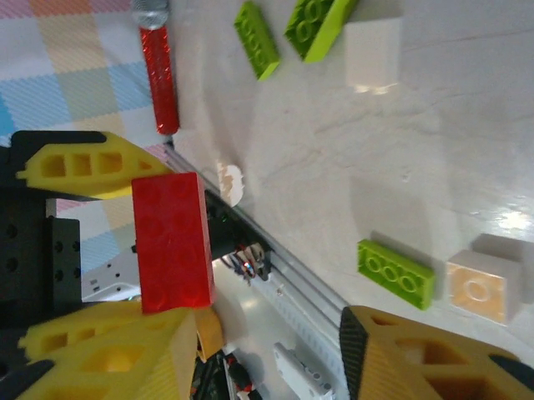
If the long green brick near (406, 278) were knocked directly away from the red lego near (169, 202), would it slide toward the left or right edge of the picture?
right

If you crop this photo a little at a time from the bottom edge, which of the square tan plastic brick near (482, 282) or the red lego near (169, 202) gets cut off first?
the square tan plastic brick

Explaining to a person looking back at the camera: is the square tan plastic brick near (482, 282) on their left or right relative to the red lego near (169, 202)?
left

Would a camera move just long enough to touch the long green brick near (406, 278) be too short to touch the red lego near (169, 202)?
no

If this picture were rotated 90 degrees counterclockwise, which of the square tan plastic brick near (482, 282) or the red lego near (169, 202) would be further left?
the red lego

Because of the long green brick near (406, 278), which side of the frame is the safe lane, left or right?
left

